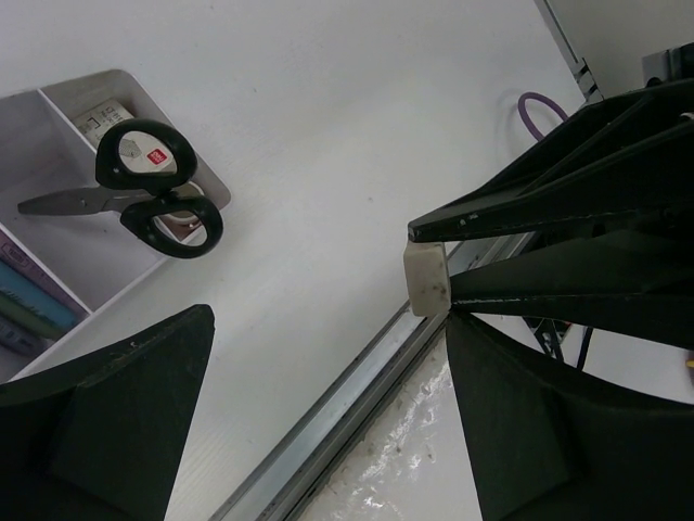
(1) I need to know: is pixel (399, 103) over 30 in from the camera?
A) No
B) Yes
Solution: A) No
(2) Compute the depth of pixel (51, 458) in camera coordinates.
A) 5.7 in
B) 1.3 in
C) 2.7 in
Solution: C) 2.7 in
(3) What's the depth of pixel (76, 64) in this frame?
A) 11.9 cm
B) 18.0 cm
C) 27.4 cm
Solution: C) 27.4 cm
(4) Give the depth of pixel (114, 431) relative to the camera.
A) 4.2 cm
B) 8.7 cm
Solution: B) 8.7 cm
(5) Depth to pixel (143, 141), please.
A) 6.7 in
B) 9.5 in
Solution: B) 9.5 in
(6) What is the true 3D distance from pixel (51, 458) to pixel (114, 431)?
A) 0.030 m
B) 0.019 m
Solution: B) 0.019 m
